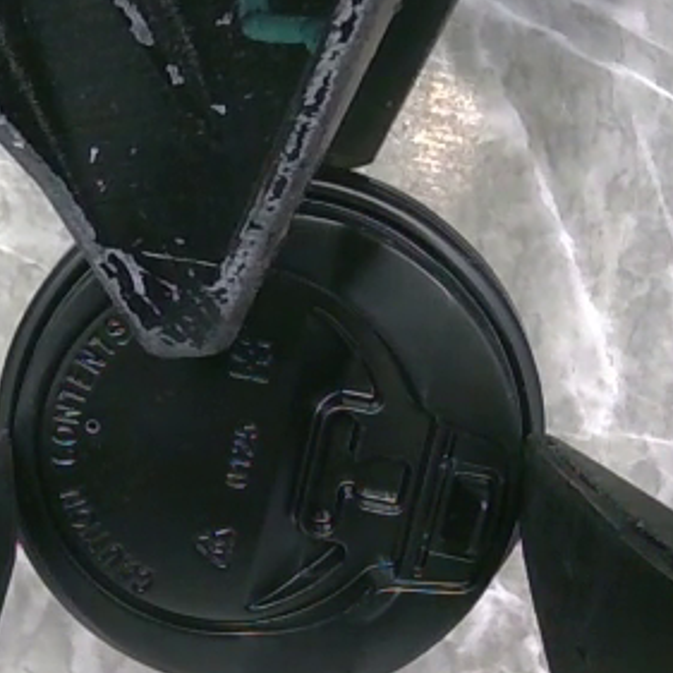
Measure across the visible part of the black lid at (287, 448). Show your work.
Real size ≈ 8.4 cm
Edges: (24, 527), (536, 374)
Size in pixels = √((536 - 24)² + (527 - 374)²) = 534 px
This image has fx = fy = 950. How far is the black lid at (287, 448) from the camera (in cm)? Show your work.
Distance = focal length × real size / size in pixels = 950 × 8.4 / 534 = 14.9 cm
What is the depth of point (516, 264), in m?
0.262
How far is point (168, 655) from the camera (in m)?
0.151
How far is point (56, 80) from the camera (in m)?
0.101
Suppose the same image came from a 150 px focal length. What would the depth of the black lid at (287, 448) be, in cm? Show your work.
Distance = focal length × real size / size in pixels = 150 × 8.4 / 534 = 2.4 cm
